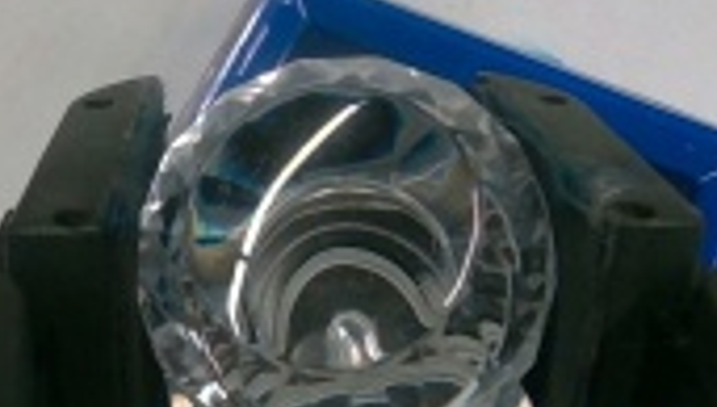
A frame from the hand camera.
Looking at this photo, what's the depth of the spot at pixel x=249, y=106? Answer in inches.
approx. 3.6 inches

6 inches — is the spot at pixel x=148, y=341 closer than that to the camera? Answer yes or no.
yes

How much distance lies between the spot at pixel x=148, y=341 and the spot at pixel x=44, y=287, point to point? Answer in inches.
approx. 0.5 inches

I'm wondering how far the spot at pixel x=174, y=211 is from the spot at pixel x=471, y=270. Answer in inches.
approx. 1.2 inches

Is the spot at pixel x=450, y=383 in excess of 4.9 inches from the lens? Answer yes or no.
no

Between the spot at pixel x=274, y=207 and the spot at pixel x=249, y=106, how far is it? Answer in inches.
approx. 0.4 inches

How much distance separates the camera from the spot at pixel x=274, y=207? Answer in inches.
approx. 3.7 inches

Need depth of the spot at pixel x=44, y=287 from the camera. Answer in inches.
approx. 3.1 inches

